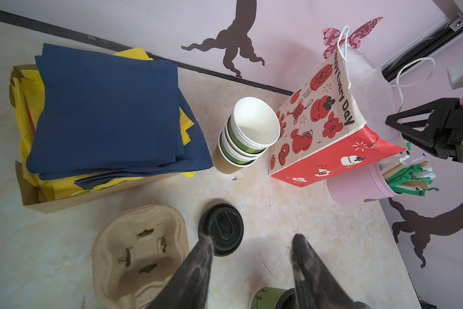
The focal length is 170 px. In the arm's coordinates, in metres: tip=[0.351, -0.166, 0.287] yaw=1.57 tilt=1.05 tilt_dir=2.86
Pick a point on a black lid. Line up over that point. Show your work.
Black lid: pixel (221, 222)
Where the gripper would land: (182, 252)
Error right in the picture ~ 0.061 m
Error up in the picture ~ 0.046 m
Picture right, in the arm's axes = (cos(yaw), sin(yaw)) = (cos(1.57), sin(1.57)) = (0.001, 1.000)
Picture up, in the arm's axes = (-sin(yaw), cos(yaw)) = (-1.000, 0.001)
Move = error right * picture right + error up * picture up = 0.061 * (0.001, 1.000) + 0.046 * (-1.000, 0.001) = (-0.046, 0.061) m
New position = tip + move = (0.351, -0.166) + (-0.046, 0.061) = (0.305, -0.105) m
Length of the move = sqrt((-0.046)**2 + 0.061**2) = 0.076 m
Lined up before the move (within 0.02 m)? 0.076 >= 0.02, so no
